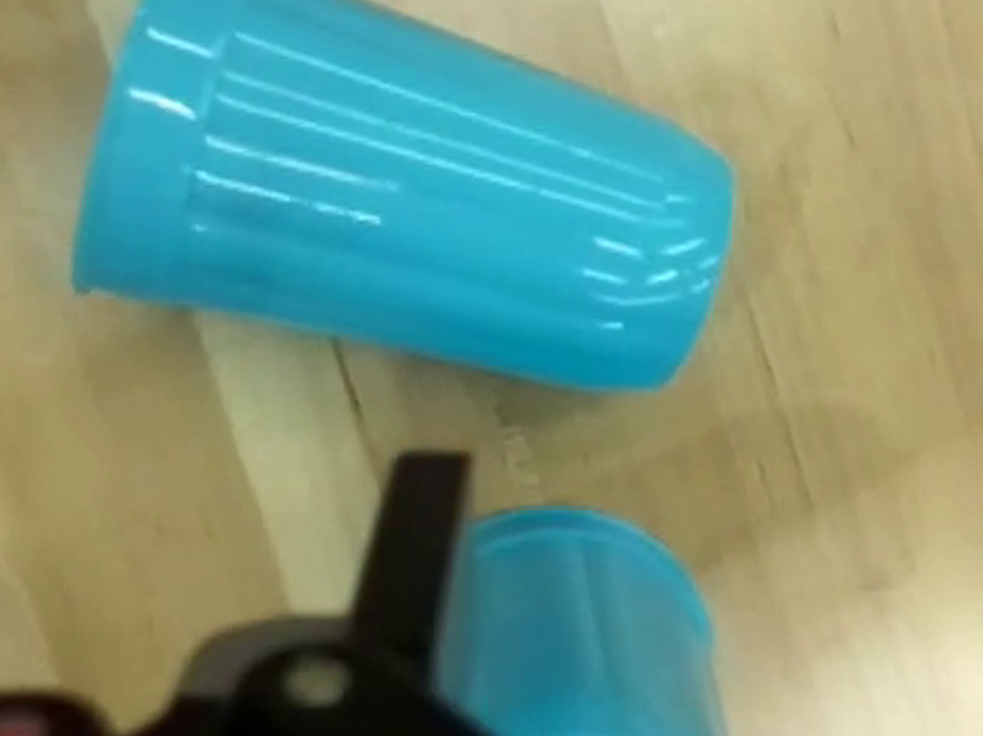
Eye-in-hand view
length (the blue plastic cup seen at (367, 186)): 11.9 cm
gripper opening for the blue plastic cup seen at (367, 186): 6.1 cm
